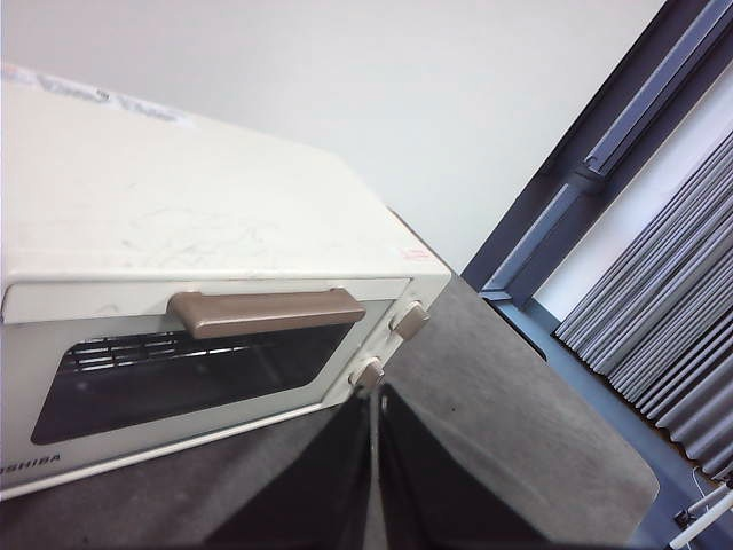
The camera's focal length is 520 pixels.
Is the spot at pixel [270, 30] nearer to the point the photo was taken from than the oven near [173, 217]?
No.
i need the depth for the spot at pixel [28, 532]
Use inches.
~13 in.
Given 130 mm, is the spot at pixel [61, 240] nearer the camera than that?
No.
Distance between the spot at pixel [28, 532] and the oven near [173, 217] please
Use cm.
~22 cm.
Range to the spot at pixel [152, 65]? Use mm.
~694 mm.
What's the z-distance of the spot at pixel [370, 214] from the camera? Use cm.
~49 cm.
